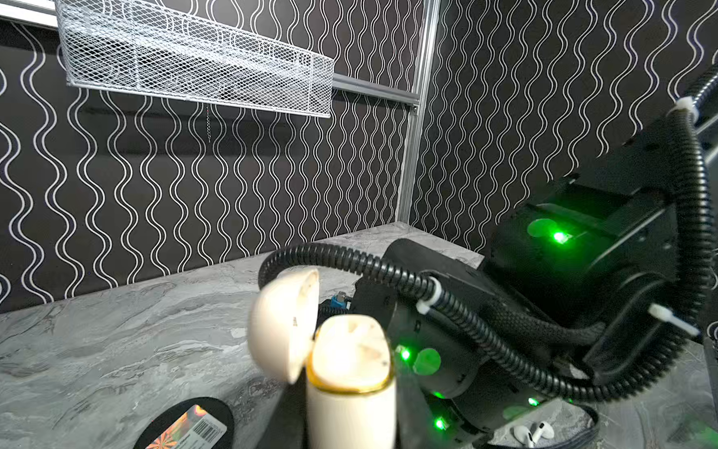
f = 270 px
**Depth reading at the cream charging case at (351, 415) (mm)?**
About 59 mm.

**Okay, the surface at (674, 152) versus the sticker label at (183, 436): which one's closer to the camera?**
The surface at (674, 152) is closer.

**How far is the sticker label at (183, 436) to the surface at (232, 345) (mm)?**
Approximately 139 mm.

